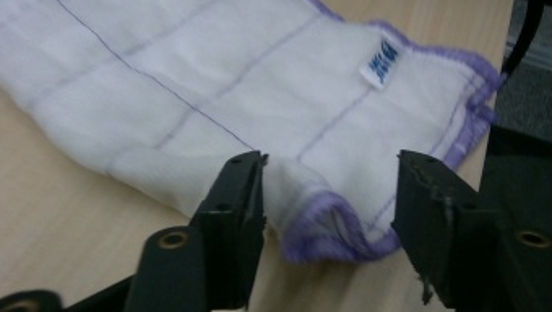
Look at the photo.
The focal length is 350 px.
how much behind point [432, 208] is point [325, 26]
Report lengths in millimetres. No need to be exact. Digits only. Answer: 100
